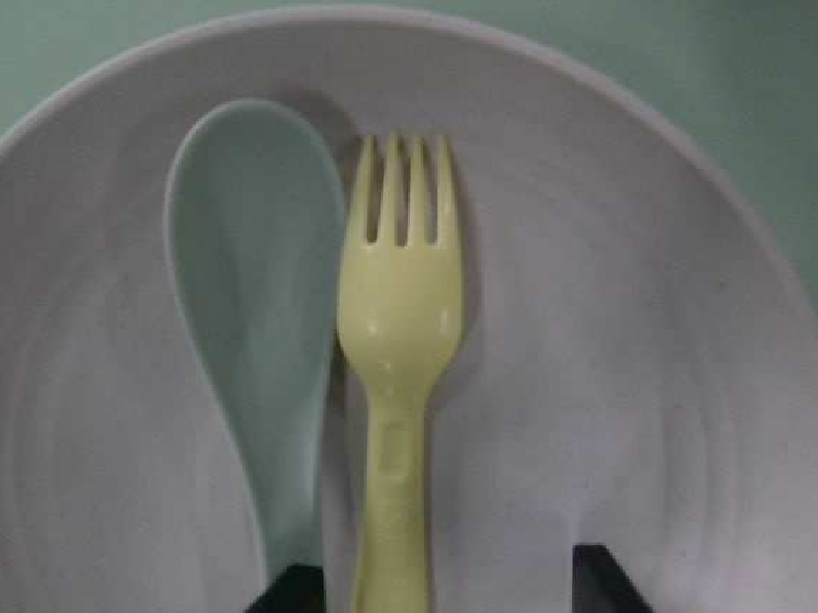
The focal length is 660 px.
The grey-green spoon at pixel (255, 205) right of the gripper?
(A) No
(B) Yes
(A) No
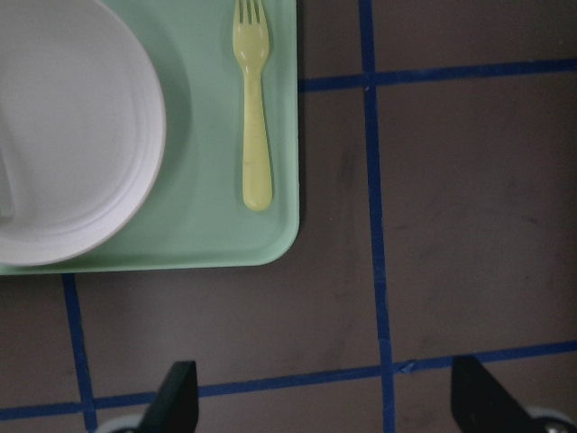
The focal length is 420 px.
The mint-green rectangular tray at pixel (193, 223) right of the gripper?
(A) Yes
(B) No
(B) No
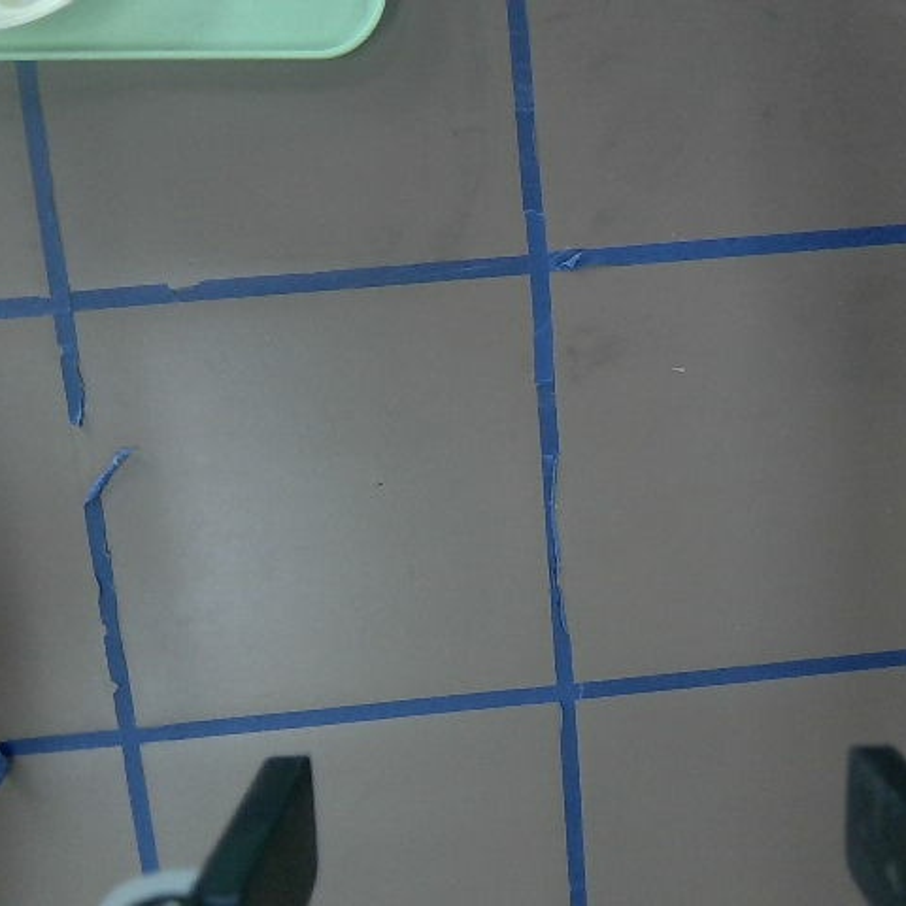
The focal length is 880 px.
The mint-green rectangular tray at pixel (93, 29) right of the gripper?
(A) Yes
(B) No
(B) No
